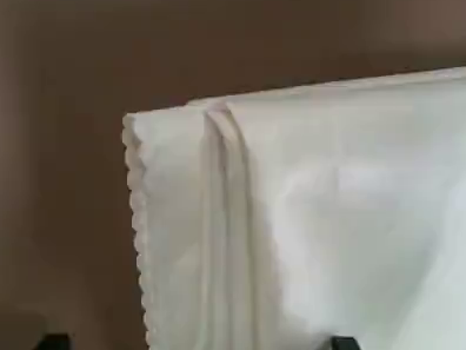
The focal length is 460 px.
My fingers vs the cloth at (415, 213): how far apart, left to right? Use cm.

7.1 right

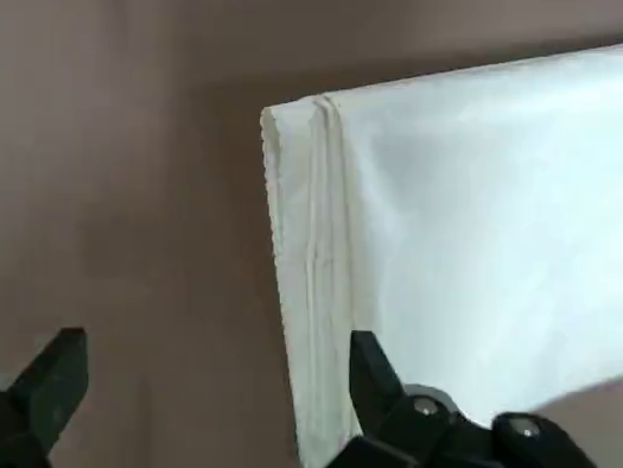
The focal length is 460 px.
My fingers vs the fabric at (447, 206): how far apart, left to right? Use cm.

12.2 right

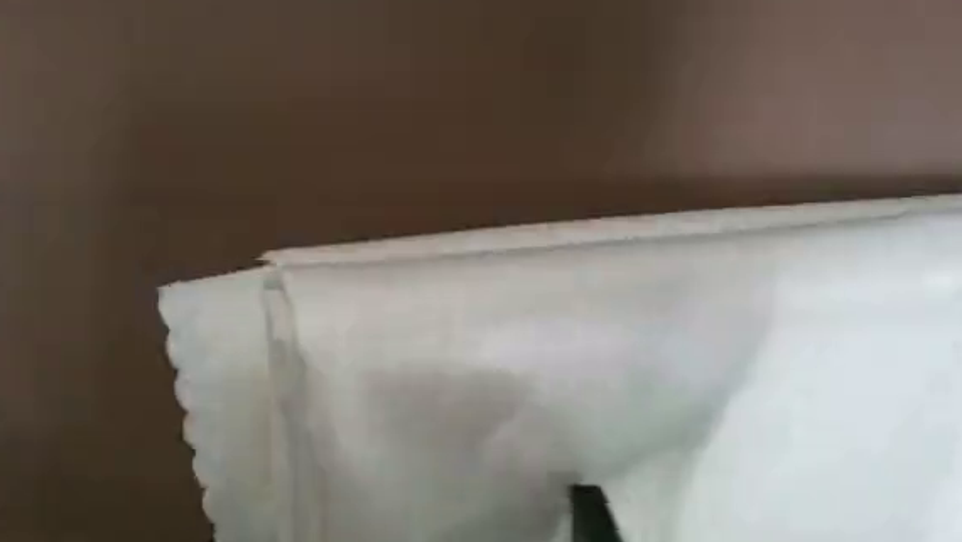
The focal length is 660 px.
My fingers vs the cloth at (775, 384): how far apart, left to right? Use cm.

8.1 right

